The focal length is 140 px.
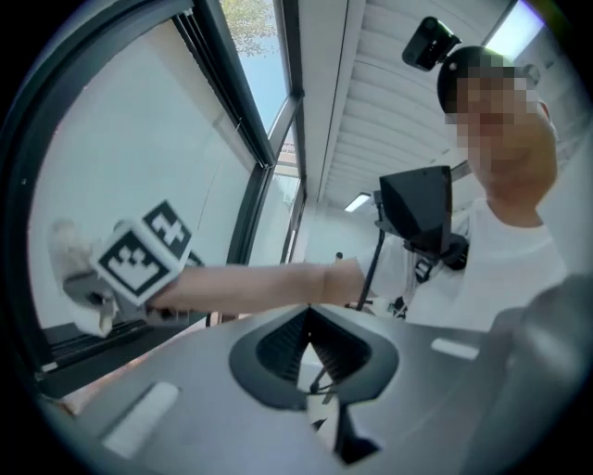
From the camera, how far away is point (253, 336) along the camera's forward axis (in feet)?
0.193

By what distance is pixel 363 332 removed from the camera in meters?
0.060
